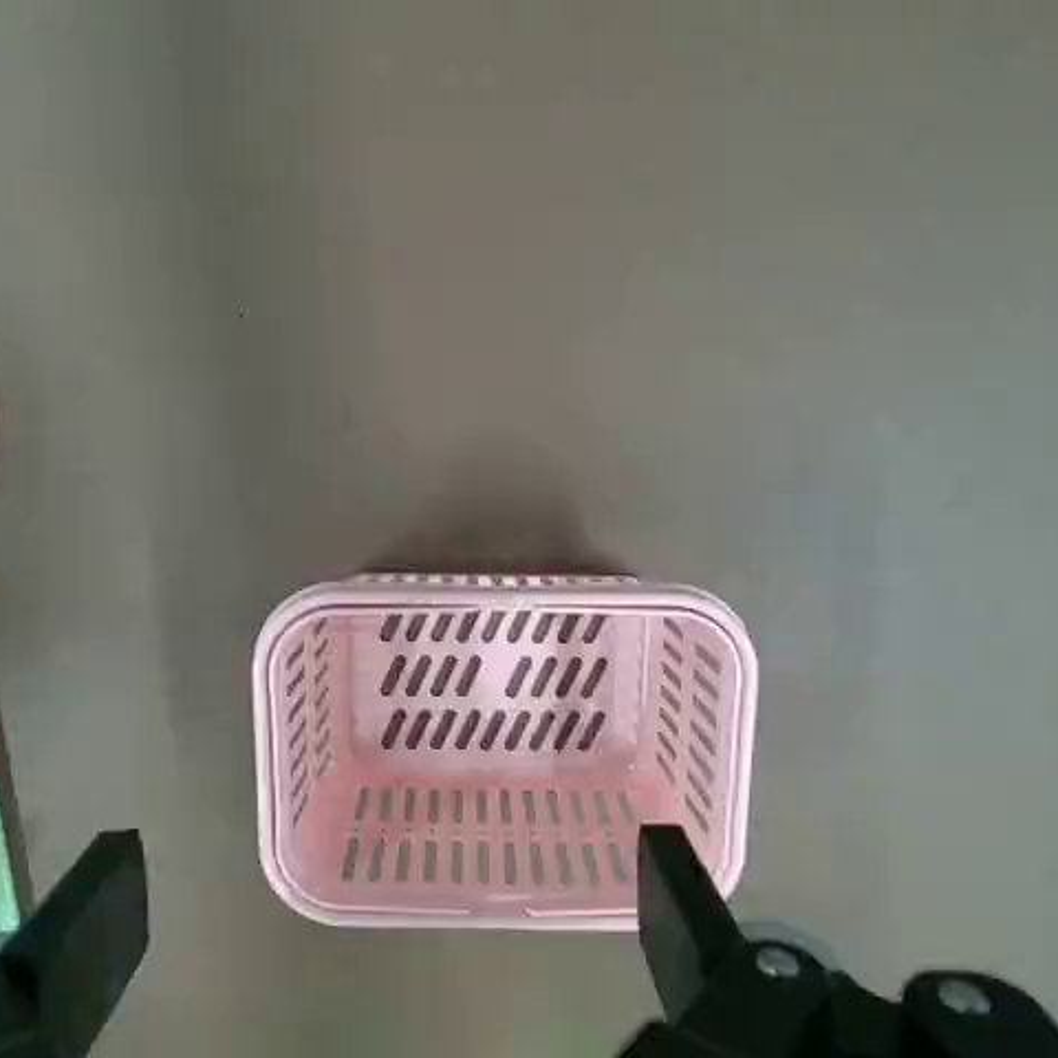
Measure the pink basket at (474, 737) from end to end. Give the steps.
Physical size ≈ 27.6 cm
Endpoints: (257, 748), (751, 756)
Apparent size = √((751 - 257)² + (756 - 748)²) = 494 px
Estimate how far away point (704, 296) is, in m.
0.571
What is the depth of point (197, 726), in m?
0.636
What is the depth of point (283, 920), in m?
0.660
